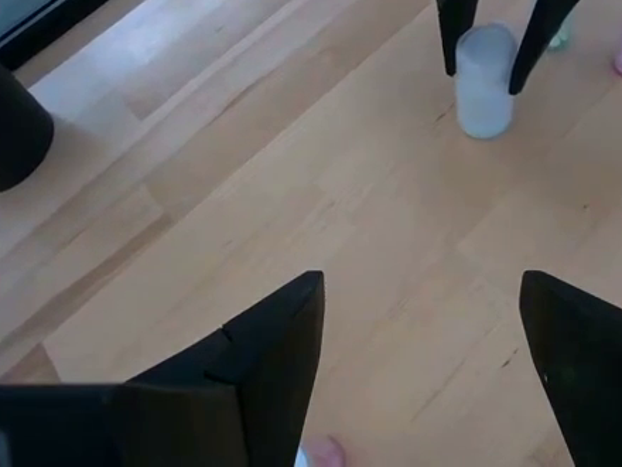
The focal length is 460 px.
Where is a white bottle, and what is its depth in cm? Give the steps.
Position in the image: (485, 47)
Edge pixels: (455, 80), (508, 80)
Span in the image = 508 − 455 = 53 px
Actual span ≈ 2.8 cm
Depth = focal length × actual span / span in the image = 460 × 2.8 / 53 = 24.3 cm
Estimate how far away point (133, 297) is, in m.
0.28
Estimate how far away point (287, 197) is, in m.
0.29
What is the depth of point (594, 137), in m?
0.27
